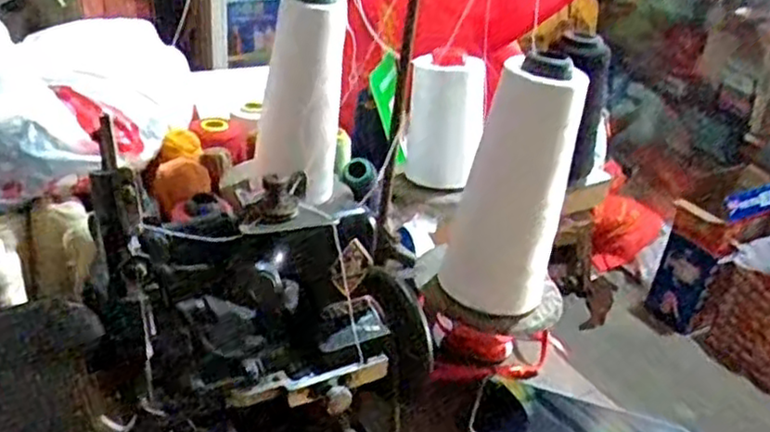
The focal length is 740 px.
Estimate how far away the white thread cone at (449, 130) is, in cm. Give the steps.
Edge pixels: (464, 54), (452, 189)
True size: about 11.0 cm
Apparent size = sqrt((464 - 452)^2 + (189 - 54)^2) = 136 px
Depth = focal length * true size / apparent size = 740 * 11.0 / 136 = 59.9 cm
